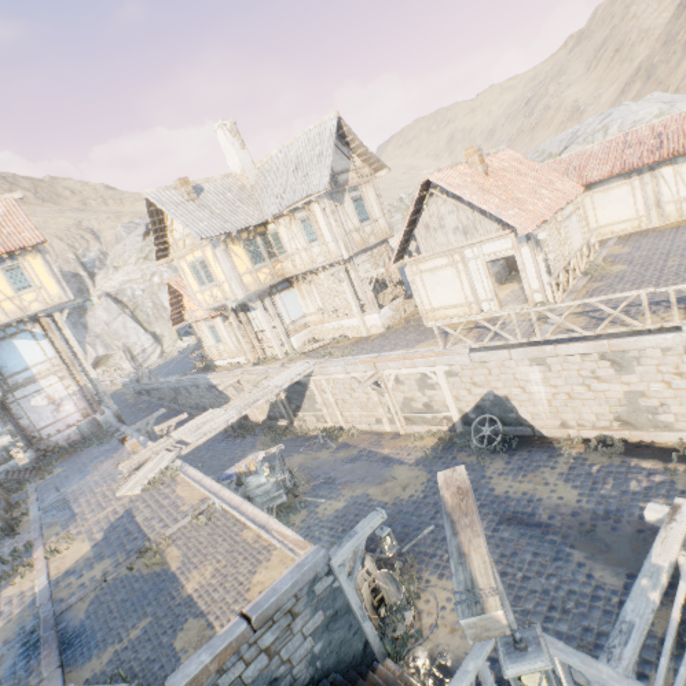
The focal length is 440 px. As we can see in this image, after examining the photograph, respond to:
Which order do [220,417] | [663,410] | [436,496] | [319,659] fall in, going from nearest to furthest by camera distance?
[319,659] → [663,410] → [436,496] → [220,417]

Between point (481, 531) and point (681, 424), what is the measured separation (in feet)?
37.8

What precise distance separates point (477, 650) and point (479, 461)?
10.8 m

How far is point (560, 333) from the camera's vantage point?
13060 mm

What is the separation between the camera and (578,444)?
1298 cm

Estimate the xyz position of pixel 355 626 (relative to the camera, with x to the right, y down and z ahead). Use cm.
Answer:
(28, 565, 869)

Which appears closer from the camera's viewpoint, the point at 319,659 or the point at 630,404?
the point at 319,659

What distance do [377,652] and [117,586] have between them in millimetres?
5882

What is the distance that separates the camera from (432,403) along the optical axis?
1666cm

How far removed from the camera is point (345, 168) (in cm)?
2113

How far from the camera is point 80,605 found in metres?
10.0

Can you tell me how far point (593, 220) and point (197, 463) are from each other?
24.4 m

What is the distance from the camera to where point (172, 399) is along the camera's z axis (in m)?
32.6

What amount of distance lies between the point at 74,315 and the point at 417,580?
60.4 meters

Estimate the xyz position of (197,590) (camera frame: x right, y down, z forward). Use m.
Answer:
(-2.81, 4.84, 8.79)

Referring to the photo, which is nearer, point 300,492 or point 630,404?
point 630,404

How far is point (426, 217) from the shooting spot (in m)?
17.3

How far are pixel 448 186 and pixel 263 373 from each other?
42.4 feet

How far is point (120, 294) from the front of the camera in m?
60.3

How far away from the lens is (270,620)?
768cm

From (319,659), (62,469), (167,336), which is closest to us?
(319,659)

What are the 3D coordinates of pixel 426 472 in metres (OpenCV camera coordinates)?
(2.95, 4.47, 14.95)

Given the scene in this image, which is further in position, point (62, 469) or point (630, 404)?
point (62, 469)
